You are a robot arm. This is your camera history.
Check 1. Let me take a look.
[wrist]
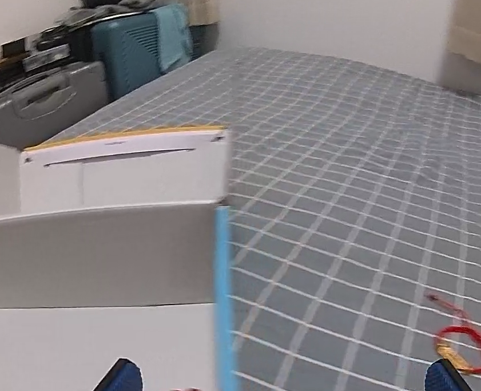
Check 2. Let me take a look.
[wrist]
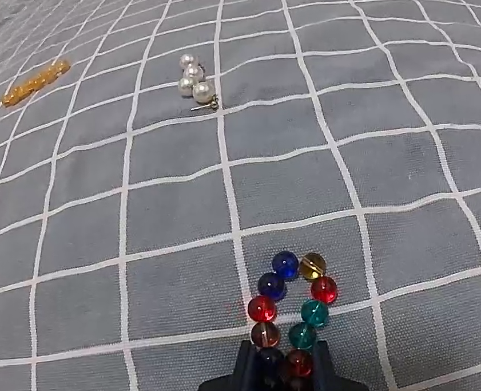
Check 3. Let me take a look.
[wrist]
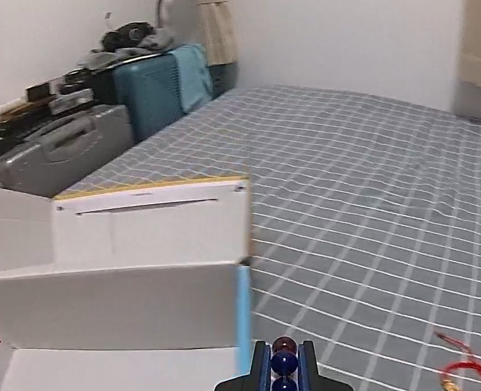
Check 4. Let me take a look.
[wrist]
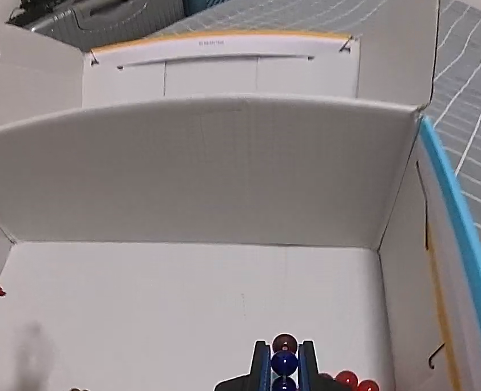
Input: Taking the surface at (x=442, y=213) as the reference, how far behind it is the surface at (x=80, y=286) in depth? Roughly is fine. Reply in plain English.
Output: The camera's distance to the surface at (x=80, y=286) is greater than its distance to the surface at (x=442, y=213) by 11 centimetres.
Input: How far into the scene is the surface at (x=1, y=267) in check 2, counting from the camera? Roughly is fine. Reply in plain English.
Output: Seen from the camera, the surface at (x=1, y=267) in check 2 lies at a depth of 15 centimetres.
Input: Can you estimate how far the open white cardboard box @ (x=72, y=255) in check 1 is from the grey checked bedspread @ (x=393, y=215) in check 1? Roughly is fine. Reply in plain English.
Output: The straight-line distance between the grey checked bedspread @ (x=393, y=215) in check 1 and the open white cardboard box @ (x=72, y=255) in check 1 is 42 centimetres.
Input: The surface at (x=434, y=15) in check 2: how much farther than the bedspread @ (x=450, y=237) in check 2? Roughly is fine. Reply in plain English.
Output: From the camera, the surface at (x=434, y=15) in check 2 is more distant than the bedspread @ (x=450, y=237) in check 2 by 9 centimetres.
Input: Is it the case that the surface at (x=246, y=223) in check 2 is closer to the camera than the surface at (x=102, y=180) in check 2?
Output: Yep
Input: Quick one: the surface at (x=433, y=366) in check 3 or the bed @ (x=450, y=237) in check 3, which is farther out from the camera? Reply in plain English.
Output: In terms of distance to the camera, between the bed @ (x=450, y=237) in check 3 and the surface at (x=433, y=366) in check 3 the larger belongs to the bed @ (x=450, y=237) in check 3.
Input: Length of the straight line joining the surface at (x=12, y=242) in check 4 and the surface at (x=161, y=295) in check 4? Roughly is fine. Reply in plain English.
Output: In the real scene, the surface at (x=12, y=242) in check 4 and the surface at (x=161, y=295) in check 4 are separated by 17 centimetres, point to point.
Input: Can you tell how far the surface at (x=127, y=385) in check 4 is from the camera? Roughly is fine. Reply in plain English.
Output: The image puts the surface at (x=127, y=385) in check 4 at a depth of 19 centimetres.
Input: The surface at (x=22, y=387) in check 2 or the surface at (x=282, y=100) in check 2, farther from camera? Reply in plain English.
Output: Comparing how far the surface at (x=22, y=387) in check 2 and the surface at (x=282, y=100) in check 2 are from the camera, the farther is the surface at (x=282, y=100) in check 2.
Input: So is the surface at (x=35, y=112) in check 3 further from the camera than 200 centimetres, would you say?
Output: Nope
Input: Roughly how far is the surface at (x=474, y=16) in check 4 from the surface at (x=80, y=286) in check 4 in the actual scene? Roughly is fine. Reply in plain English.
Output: The Euclidean distance from the surface at (x=474, y=16) in check 4 to the surface at (x=80, y=286) in check 4 measures 110 centimetres.
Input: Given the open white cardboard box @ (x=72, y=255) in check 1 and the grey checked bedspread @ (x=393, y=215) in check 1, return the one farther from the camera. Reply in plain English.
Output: Comparing the grey checked bedspread @ (x=393, y=215) in check 1 and the open white cardboard box @ (x=72, y=255) in check 1, the more distant object is the grey checked bedspread.
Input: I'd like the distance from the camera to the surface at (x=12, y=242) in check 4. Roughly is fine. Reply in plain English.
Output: From the lens, the surface at (x=12, y=242) in check 4 is about 28 centimetres away.
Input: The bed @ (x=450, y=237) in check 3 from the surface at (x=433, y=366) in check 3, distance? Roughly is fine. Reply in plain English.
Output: In the real scene, the bed @ (x=450, y=237) in check 3 and the surface at (x=433, y=366) in check 3 are separated by 29 centimetres, point to point.
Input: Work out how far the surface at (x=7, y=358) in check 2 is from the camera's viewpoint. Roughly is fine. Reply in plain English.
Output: The surface at (x=7, y=358) in check 2 has a depth from the camera of 12 centimetres.
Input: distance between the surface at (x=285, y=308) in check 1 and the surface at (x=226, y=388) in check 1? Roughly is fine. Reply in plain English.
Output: The distance of the surface at (x=285, y=308) in check 1 from the surface at (x=226, y=388) in check 1 is about 19 centimetres.
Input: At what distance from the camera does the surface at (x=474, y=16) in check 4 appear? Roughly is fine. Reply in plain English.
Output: The range from the camera to the surface at (x=474, y=16) in check 4 is 75 centimetres.
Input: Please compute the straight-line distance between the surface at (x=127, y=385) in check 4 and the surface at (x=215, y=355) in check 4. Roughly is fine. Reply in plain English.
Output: The real-world distance between the surface at (x=127, y=385) in check 4 and the surface at (x=215, y=355) in check 4 is approximately 6 centimetres.
